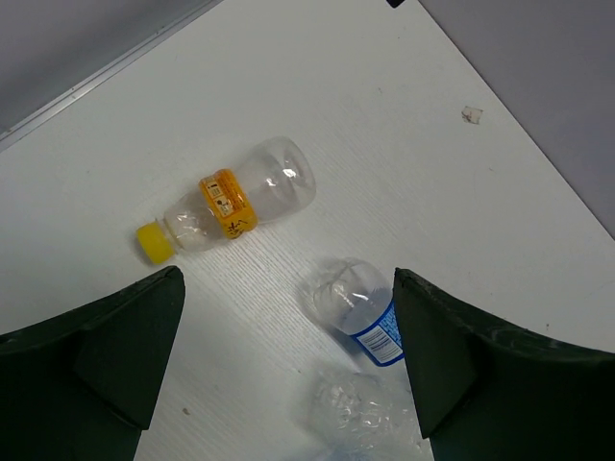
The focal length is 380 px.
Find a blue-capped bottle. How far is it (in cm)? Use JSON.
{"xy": [353, 295], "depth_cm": 31.5}
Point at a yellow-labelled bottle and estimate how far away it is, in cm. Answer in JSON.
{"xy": [272, 186], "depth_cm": 31.0}
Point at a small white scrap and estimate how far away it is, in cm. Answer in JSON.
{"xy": [471, 114], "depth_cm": 44.6}
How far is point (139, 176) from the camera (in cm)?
32.4
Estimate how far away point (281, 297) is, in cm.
34.7
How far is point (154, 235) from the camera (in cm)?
28.8
